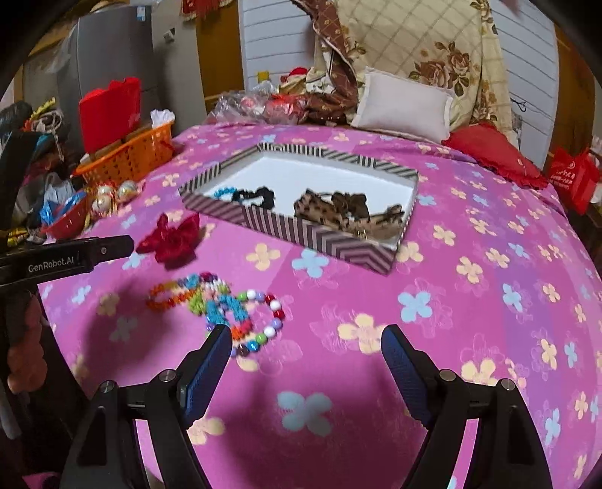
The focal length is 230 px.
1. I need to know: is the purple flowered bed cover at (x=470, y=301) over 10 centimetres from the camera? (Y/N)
Y.
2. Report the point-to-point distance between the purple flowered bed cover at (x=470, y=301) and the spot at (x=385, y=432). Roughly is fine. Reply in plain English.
Straight-line distance, the purple flowered bed cover at (x=470, y=301) to the spot at (x=385, y=432): 16 centimetres.
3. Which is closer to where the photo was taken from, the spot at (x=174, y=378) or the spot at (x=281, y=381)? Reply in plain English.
When the spot at (x=174, y=378) and the spot at (x=281, y=381) are compared by distance to the camera, the closer is the spot at (x=174, y=378).
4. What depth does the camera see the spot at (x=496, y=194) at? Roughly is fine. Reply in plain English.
The camera depth at the spot at (x=496, y=194) is 37 centimetres.
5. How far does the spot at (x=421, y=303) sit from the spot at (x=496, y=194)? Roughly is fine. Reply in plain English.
As the crow flies, the spot at (x=496, y=194) to the spot at (x=421, y=303) is 42 centimetres.
